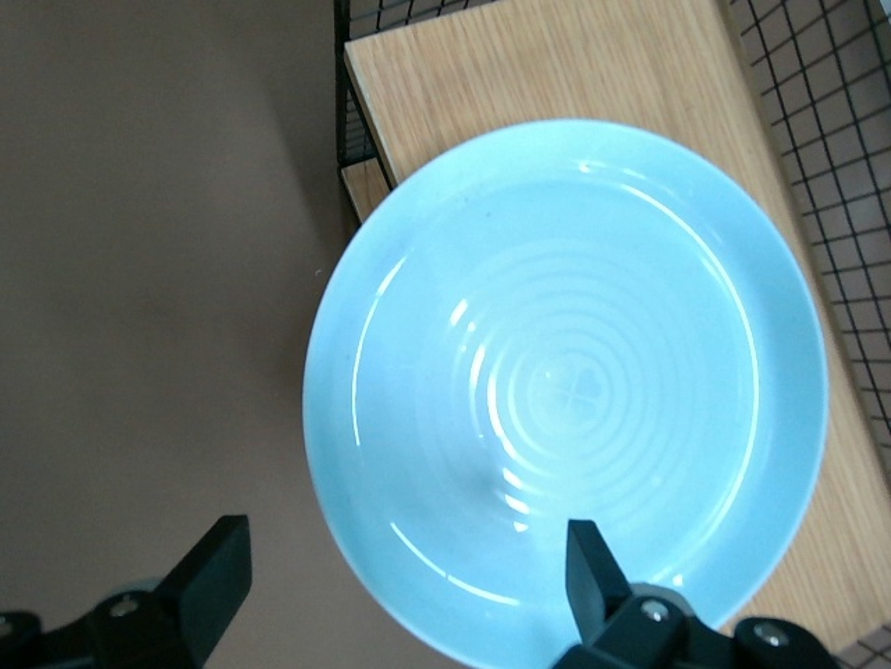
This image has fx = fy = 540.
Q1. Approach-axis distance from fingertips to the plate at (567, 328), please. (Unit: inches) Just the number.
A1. 0.9

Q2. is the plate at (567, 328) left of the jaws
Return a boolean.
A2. False

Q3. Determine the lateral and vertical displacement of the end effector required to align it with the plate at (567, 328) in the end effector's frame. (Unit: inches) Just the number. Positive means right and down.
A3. 2.0, -2.4

